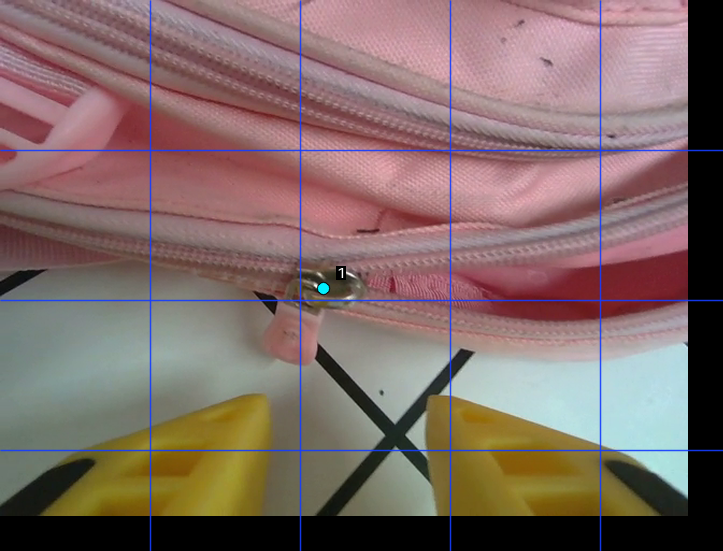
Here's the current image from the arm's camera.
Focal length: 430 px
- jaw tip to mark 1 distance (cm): 3
